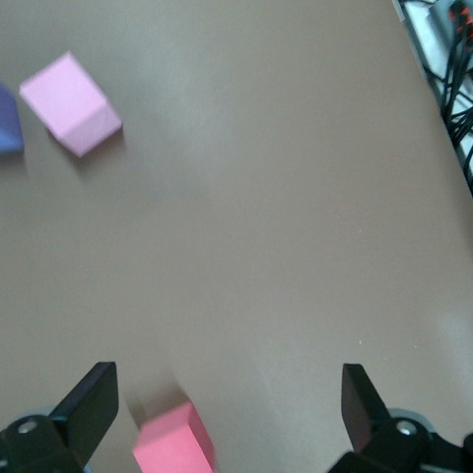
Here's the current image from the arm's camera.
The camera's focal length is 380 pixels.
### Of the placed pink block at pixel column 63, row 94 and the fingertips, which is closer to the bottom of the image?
The fingertips

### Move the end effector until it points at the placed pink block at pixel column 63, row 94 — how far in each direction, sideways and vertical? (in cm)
Left: 17.5cm, up: 18.7cm

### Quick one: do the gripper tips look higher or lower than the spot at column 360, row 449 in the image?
Higher

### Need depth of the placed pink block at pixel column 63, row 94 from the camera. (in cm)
Roughly 36.9cm

